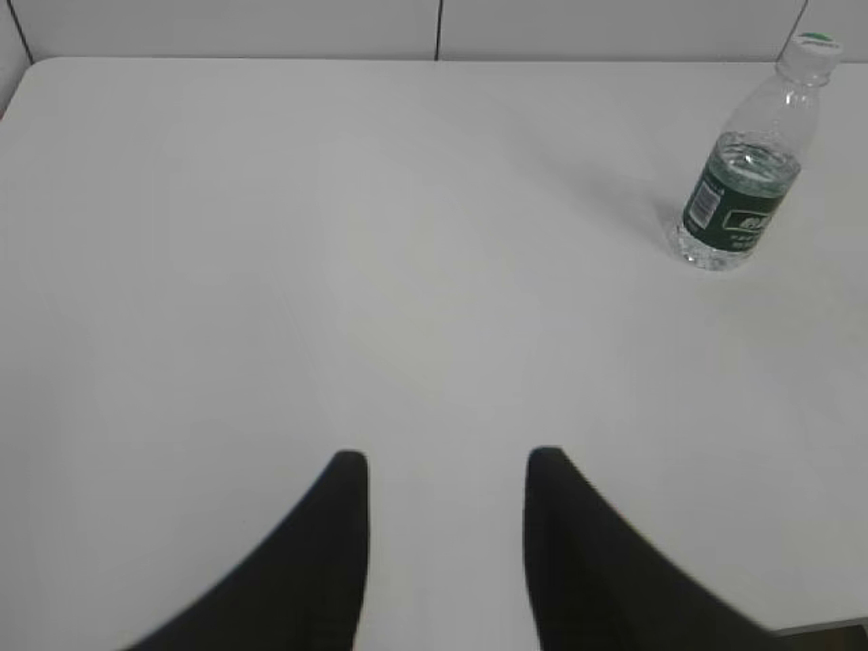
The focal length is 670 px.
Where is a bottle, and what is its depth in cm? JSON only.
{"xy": [741, 176], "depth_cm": 45.8}
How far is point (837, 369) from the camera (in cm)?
44.3
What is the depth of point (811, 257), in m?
0.517
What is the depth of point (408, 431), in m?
0.391
